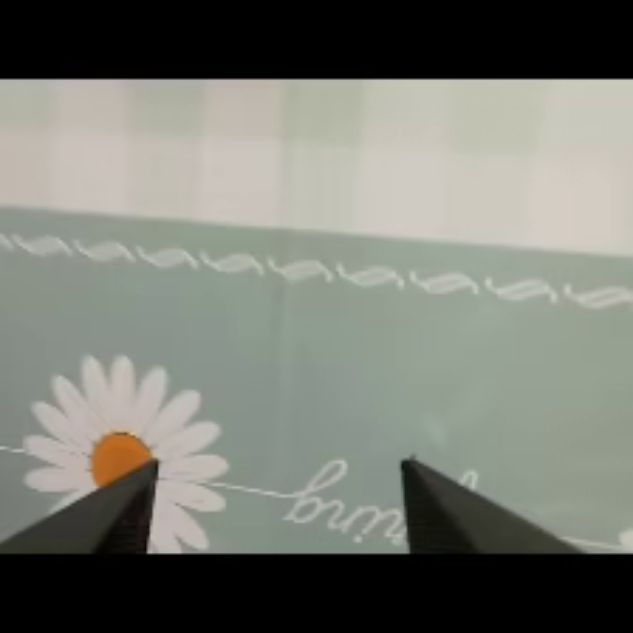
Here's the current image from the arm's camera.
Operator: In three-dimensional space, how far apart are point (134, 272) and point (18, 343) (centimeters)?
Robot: Approx. 8.3 centimetres
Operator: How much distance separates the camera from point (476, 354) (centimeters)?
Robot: Approx. 31.9 centimetres
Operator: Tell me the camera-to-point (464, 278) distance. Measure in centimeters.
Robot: Approx. 31.6 centimetres
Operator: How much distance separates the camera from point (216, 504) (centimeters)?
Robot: Approx. 35.8 centimetres
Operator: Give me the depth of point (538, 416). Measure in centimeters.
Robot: Approx. 31.6 centimetres
